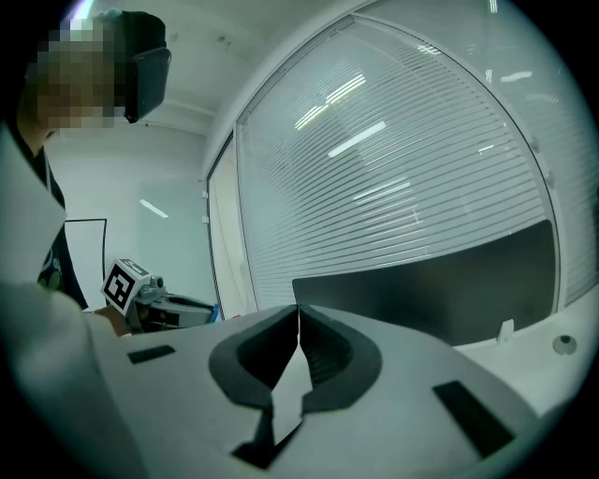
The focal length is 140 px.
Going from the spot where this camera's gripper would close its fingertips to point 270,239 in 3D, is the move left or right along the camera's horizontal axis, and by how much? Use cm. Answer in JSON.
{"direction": "left", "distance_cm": 12.2}

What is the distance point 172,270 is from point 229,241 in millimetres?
733

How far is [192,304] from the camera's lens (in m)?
0.216

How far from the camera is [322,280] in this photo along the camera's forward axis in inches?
17.31

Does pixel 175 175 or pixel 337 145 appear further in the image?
pixel 175 175

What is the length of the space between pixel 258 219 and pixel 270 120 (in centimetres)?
61.1

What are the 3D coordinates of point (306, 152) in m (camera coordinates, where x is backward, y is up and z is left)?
(-0.520, 0.343, -0.035)

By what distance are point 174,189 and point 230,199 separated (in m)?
0.895

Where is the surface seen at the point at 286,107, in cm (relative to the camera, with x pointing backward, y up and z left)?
(-60.2, 70.1, 5.9)

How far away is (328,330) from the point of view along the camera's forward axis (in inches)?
2.63

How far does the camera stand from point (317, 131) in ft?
1.572

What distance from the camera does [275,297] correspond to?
2.133 feet

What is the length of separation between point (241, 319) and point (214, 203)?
1.842 metres

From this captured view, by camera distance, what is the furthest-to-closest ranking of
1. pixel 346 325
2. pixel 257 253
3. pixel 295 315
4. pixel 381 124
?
pixel 257 253, pixel 381 124, pixel 295 315, pixel 346 325

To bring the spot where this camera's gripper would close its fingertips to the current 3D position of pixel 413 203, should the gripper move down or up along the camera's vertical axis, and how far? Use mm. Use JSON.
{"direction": "up", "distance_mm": 137}

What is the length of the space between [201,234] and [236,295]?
822 mm

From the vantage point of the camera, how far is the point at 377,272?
1.075 ft

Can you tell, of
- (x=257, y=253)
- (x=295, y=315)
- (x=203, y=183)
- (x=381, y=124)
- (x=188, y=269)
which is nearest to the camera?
(x=295, y=315)

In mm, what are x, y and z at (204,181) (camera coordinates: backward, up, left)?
(-1619, 736, 1246)

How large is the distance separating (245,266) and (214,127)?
2.019 meters

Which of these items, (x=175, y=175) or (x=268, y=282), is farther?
(x=175, y=175)

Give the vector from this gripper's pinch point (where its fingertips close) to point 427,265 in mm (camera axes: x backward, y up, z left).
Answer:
(-143, -11, -298)

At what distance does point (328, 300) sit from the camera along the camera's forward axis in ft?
1.383

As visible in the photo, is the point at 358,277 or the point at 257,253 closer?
the point at 358,277

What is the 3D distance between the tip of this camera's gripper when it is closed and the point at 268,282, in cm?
62.7

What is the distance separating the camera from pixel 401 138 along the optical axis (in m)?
0.293

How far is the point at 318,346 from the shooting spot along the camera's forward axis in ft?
0.241
